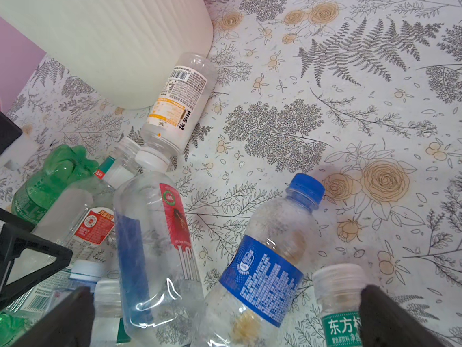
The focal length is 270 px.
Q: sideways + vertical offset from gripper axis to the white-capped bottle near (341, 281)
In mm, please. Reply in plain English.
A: To center the white-capped bottle near (341, 281) on the tool axis, the gripper moves 87 mm to the right and 87 mm down.
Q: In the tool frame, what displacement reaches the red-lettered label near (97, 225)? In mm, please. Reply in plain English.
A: In the end effector's frame, the offset from the fingertips to the red-lettered label near (97, 225) is 147 mm to the left, 131 mm down and 185 mm forward.
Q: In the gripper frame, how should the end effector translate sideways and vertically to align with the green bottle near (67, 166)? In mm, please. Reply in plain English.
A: The alignment correction needed for the green bottle near (67, 166) in the gripper's frame is 199 mm to the left and 89 mm down.
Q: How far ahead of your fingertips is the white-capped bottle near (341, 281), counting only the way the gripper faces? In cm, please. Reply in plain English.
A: The forward distance from the fingertips along the tool axis to the white-capped bottle near (341, 281) is 8 cm.
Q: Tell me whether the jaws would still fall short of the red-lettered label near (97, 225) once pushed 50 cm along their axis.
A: nope
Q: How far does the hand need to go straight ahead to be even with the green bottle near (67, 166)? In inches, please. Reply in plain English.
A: Only counting the approach direction, the green bottle near (67, 166) is forward of the fingertip plane by 9 in.
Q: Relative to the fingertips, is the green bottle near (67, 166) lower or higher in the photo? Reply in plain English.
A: In the photo, the green bottle near (67, 166) appears higher than the fingertips.
